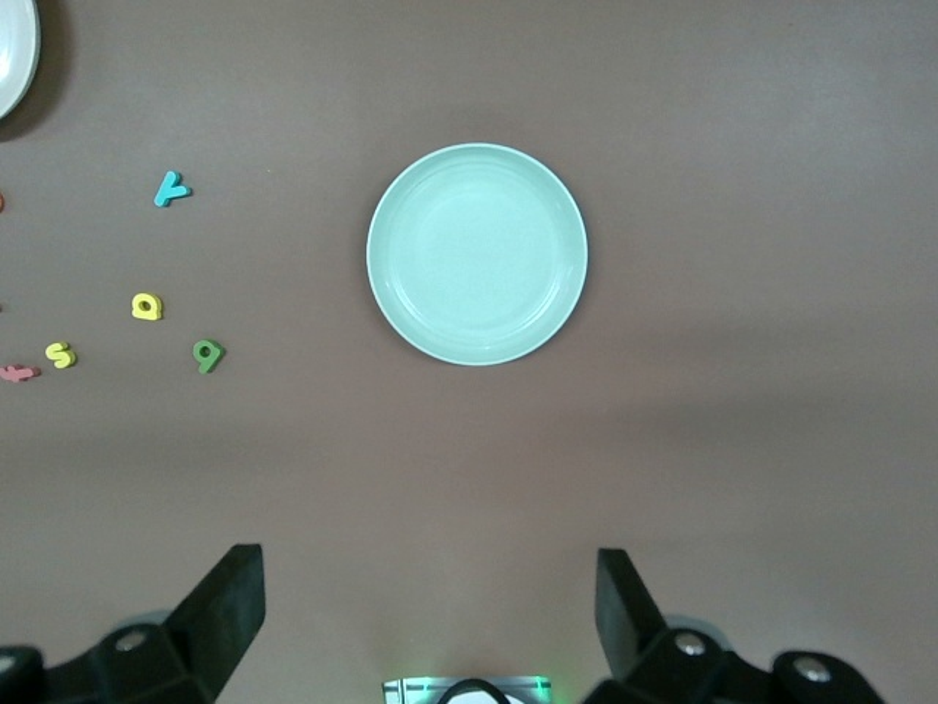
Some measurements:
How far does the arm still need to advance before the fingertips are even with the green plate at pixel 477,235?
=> 0.380 metres.
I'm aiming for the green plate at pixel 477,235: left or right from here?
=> Right.
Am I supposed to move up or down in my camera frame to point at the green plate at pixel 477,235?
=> Up.
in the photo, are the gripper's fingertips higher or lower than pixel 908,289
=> Lower.
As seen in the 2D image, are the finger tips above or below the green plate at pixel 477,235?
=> Below.
